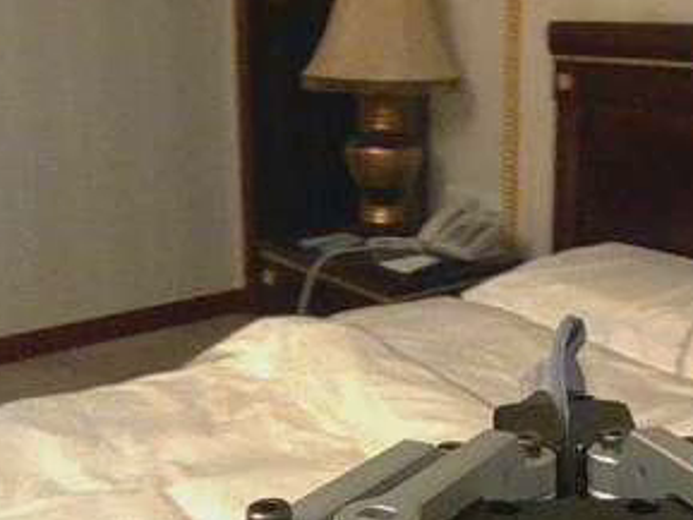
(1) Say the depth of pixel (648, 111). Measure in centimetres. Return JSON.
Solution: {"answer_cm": 211.0}
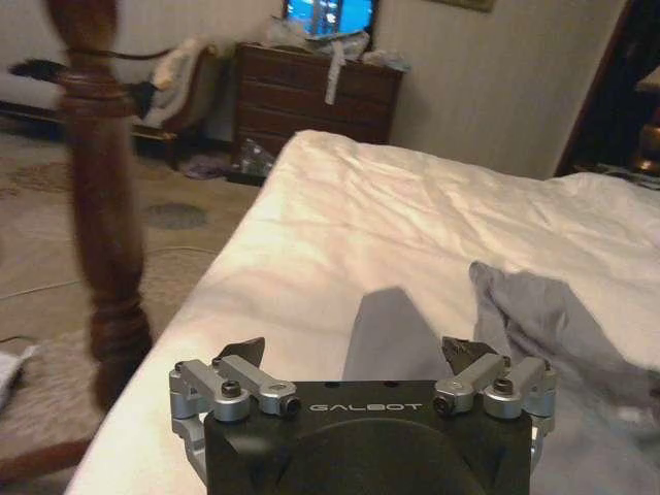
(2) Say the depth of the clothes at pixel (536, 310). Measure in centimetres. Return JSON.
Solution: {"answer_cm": 57.1}
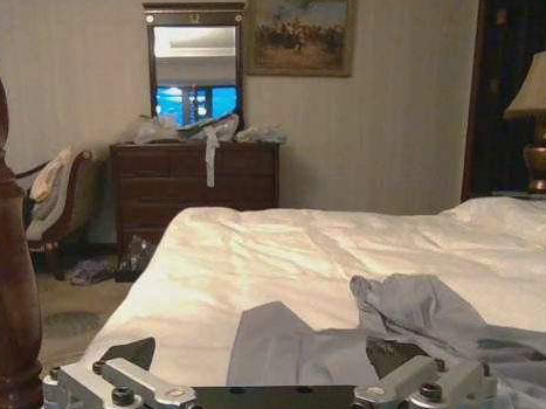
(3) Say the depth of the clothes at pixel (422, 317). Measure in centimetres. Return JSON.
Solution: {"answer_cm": 67.5}
